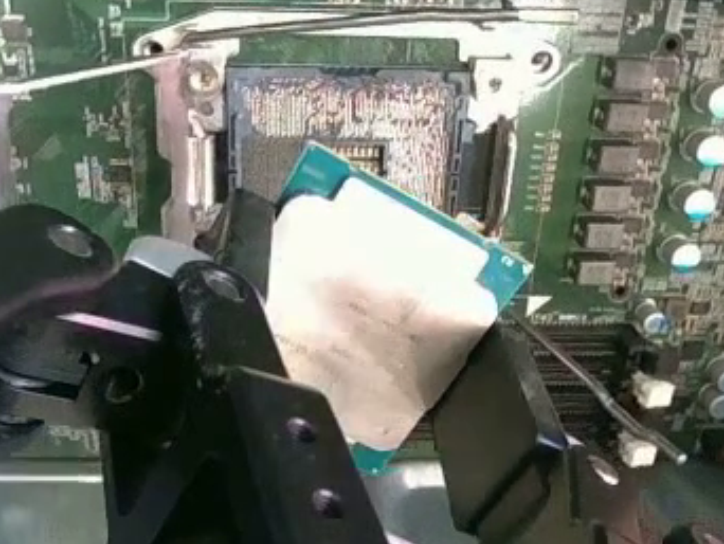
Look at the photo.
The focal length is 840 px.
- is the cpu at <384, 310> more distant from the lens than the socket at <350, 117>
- No
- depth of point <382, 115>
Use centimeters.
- 21.4 centimeters
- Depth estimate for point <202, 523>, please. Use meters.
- 0.088 meters
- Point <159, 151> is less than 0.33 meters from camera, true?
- Yes
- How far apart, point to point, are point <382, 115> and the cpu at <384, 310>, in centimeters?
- 8.1 centimeters
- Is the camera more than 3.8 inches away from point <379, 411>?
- Yes
